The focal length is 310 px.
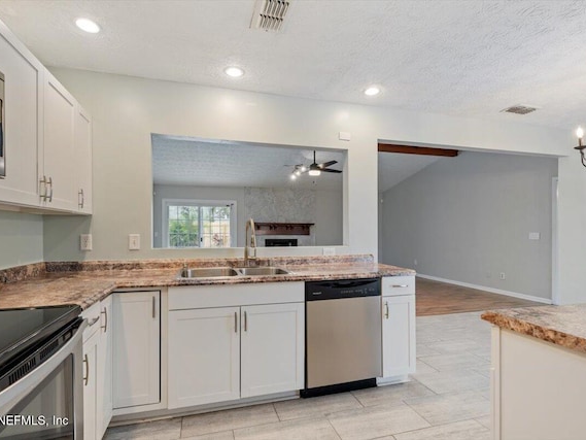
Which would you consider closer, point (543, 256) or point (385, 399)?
point (385, 399)

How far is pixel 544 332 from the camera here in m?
0.92

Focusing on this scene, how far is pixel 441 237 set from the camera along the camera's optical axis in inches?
290

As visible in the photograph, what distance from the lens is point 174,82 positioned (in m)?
2.62

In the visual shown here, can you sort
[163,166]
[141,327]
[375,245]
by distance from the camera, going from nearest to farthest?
1. [141,327]
2. [375,245]
3. [163,166]

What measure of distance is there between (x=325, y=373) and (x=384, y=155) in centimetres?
584

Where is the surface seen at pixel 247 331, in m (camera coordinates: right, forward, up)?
(-0.31, 2.13, -0.76)

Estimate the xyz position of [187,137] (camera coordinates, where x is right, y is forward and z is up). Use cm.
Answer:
(-91, 268, 71)

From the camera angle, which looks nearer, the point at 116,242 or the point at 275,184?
the point at 116,242

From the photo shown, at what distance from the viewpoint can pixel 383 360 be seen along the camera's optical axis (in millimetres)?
2459

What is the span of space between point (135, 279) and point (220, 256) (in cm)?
78

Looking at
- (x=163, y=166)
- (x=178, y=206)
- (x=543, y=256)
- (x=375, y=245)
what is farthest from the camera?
(x=178, y=206)

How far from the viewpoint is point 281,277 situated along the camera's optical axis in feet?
7.23

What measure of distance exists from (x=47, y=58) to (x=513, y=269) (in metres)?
7.04

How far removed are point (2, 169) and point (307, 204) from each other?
309 inches

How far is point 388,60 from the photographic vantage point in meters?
2.38

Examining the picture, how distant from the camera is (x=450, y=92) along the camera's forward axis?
2.94 meters

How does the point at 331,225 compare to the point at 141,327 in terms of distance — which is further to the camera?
the point at 331,225

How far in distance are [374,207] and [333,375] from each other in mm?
1642

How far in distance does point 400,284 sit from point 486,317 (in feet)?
4.56

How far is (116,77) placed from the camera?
8.14 ft

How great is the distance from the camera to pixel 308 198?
8.95m

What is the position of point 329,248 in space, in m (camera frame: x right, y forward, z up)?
(0.35, 3.04, -0.28)
